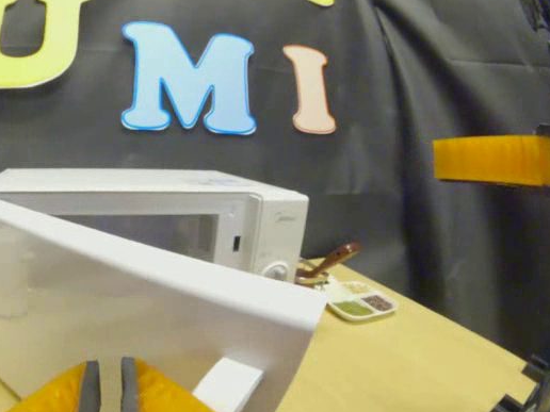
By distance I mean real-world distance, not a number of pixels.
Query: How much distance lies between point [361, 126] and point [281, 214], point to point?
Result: Straight line: 831 mm.
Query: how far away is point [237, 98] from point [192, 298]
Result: Close to 817 mm.
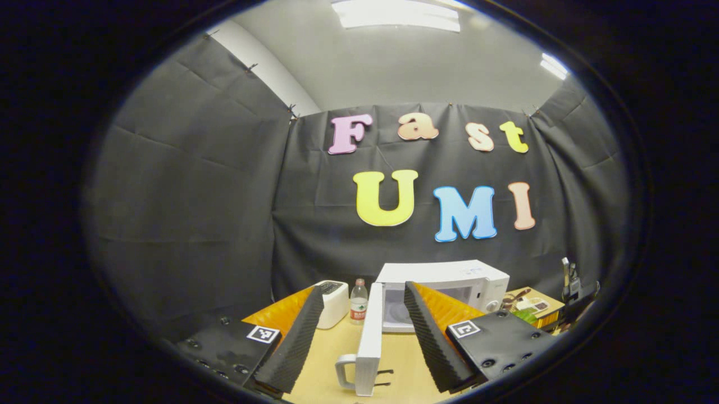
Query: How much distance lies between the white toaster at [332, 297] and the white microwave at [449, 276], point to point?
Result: Straight line: 413 mm.
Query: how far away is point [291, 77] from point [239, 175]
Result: Close to 2086 mm.
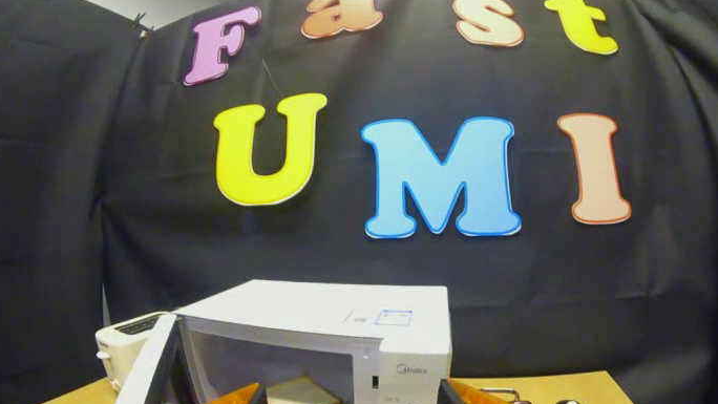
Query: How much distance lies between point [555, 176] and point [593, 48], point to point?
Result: Straight line: 468 mm.
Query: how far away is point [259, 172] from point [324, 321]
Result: Close to 524 mm.
